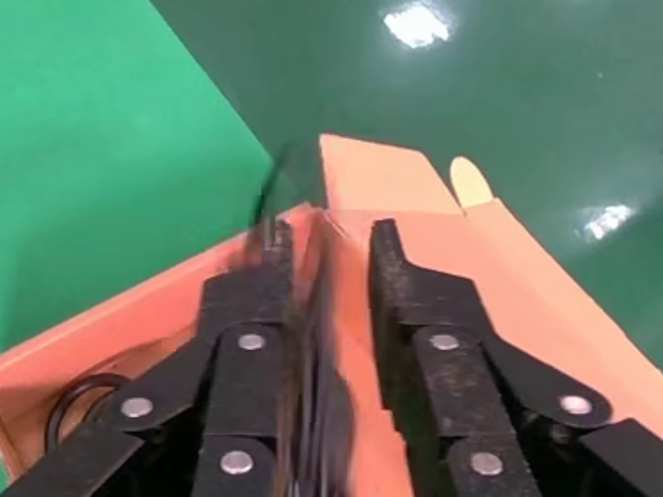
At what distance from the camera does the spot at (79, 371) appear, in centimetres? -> Roughly 35.2 cm
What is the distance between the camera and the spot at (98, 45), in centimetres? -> Roughly 50.3 cm
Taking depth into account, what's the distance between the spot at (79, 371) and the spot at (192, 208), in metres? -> Roughly 0.128 m
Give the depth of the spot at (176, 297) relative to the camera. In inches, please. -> Roughly 14.4 in
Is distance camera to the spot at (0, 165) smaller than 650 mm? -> Yes
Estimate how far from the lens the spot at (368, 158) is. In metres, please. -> Roughly 0.460 m
